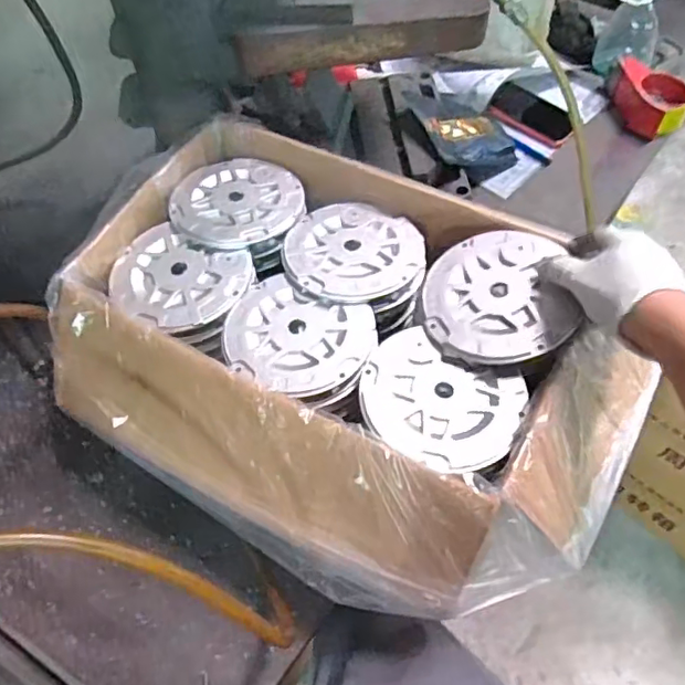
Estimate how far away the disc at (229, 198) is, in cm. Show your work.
Opposite edges: (168, 212), (305, 199)
Real size ≈ 14.4 cm
Size in the image = √((305 - 168)² + (212 - 199)²) = 138 px
Focal length ≈ 620 px
Depth = focal length · real size / size in the image = 620 · 14.4 / 138 = 64.7 cm
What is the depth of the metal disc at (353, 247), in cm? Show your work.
Opposite edges: (281, 253), (426, 253)
Real size ≈ 14.3 cm
Size in the image = 426 - 281 = 145 px
Depth = focal length · real size / size in the image = 620 · 14.3 / 145 = 61.1 cm
